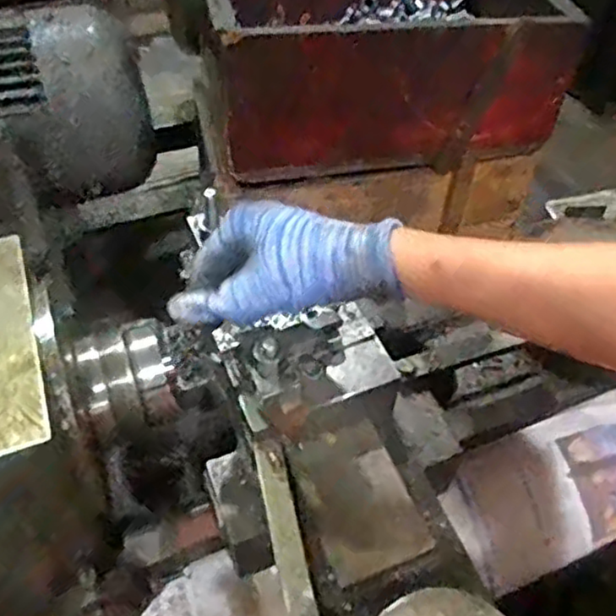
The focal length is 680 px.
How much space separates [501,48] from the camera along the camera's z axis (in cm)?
61.1

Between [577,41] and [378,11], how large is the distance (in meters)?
0.245

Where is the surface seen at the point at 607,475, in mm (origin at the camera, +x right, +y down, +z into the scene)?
(279, 155, 634)

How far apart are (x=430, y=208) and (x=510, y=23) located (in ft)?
0.700

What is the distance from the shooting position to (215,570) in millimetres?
566

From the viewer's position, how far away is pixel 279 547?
1.429 ft

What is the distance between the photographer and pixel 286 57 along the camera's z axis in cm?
58.2

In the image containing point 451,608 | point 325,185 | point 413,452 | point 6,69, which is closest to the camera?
point 451,608

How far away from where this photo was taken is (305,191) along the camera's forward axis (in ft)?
2.260

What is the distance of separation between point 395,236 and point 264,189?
31.3cm

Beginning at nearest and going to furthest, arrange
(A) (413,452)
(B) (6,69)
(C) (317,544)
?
(C) (317,544), (A) (413,452), (B) (6,69)

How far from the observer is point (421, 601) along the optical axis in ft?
1.365

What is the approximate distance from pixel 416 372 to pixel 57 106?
40.7cm

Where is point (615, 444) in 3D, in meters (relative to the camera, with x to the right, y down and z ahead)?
(0.295, 0.129, 0.649)

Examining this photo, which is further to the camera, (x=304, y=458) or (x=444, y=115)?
(x=444, y=115)

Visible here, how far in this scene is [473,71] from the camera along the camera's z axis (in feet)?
2.060

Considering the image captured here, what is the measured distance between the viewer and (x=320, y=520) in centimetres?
46.3

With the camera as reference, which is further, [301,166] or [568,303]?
[301,166]

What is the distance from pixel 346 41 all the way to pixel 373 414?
31.8 cm

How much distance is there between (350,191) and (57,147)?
0.955 ft

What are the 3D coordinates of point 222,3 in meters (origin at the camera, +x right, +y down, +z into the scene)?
(-0.076, -0.272, 0.588)

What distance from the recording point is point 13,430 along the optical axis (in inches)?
13.51
